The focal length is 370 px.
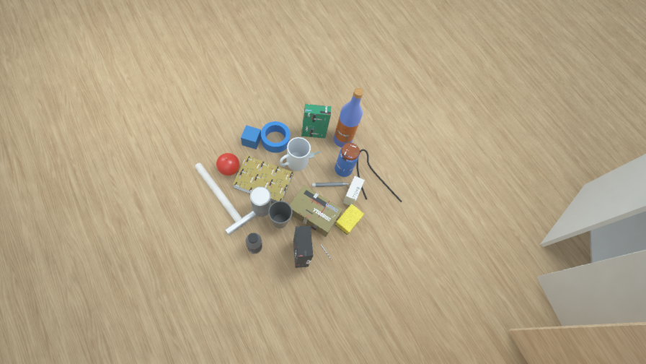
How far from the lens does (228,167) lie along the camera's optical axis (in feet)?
4.13

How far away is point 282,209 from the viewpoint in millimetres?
1251

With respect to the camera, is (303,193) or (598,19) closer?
(303,193)

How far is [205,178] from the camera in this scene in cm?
128.1

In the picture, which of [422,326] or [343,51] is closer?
[422,326]

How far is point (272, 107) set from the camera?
1.45 meters

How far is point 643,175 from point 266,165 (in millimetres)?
1200

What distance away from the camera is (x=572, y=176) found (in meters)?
1.49

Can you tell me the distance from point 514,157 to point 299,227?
3.192ft

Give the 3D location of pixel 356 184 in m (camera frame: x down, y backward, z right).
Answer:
(0.009, -1.286, 0.118)

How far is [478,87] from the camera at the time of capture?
1624 mm

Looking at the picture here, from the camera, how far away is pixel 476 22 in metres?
1.79

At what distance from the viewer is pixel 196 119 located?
4.572ft

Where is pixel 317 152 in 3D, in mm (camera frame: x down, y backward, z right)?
(-114, -1397, -21)

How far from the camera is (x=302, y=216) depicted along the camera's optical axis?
122.8 centimetres

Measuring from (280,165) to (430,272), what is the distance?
642mm

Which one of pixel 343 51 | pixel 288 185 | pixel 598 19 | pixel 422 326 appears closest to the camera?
pixel 422 326

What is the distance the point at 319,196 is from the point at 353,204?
128 mm

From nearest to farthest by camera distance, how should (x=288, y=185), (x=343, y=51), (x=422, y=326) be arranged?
(x=422, y=326), (x=288, y=185), (x=343, y=51)

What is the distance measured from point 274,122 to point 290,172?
0.21 m

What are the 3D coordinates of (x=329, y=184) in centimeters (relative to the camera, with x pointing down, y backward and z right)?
(0.9, -133.6, 2.5)

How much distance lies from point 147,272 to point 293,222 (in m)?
0.49

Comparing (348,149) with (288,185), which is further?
(288,185)
